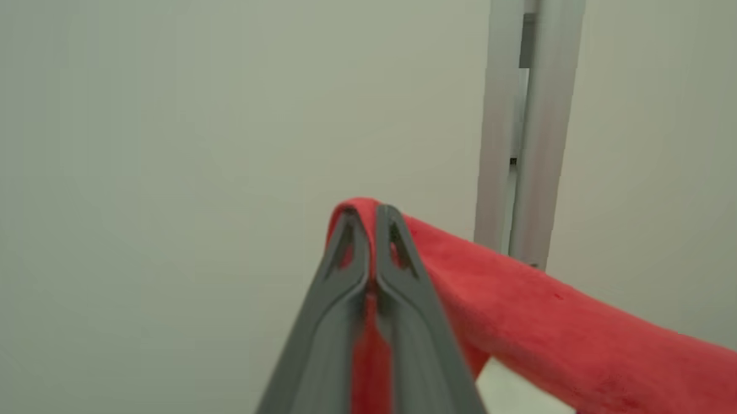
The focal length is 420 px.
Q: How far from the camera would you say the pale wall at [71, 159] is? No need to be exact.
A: 0.34m
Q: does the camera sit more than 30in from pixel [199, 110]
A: no
